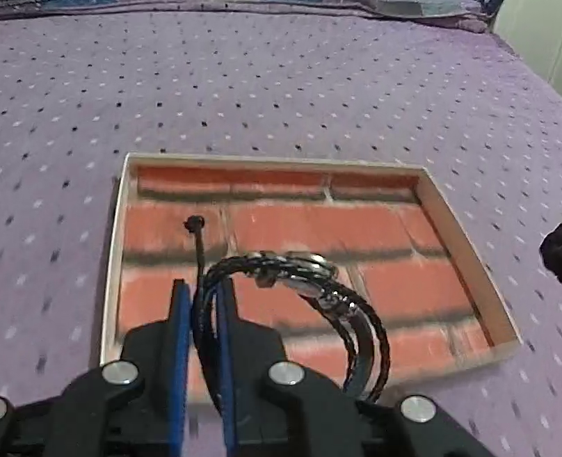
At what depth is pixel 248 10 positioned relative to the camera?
34.46 inches

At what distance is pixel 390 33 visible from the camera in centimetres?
91.5

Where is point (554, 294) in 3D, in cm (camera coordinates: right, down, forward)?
(31.0, 8.2, 40.8)

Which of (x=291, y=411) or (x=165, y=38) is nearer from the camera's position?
(x=291, y=411)

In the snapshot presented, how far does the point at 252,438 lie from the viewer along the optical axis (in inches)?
2.57

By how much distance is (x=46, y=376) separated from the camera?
0.839 feet

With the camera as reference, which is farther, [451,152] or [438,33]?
[438,33]

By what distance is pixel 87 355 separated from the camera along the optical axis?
27.6 centimetres

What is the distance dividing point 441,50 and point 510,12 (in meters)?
0.49

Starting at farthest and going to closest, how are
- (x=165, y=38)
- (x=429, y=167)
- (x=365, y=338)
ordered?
1. (x=165, y=38)
2. (x=429, y=167)
3. (x=365, y=338)

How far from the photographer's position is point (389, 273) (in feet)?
1.29

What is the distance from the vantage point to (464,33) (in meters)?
1.08

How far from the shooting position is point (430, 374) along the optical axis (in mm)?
293

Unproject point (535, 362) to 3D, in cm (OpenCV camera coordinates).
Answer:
(24.8, 13.2, 34.3)

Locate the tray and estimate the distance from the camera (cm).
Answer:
[110,277], 28.9 cm

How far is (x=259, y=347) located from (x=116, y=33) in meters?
0.78

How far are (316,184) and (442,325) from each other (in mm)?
197

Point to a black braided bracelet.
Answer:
(310,277)

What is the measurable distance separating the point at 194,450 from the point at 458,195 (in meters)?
0.41
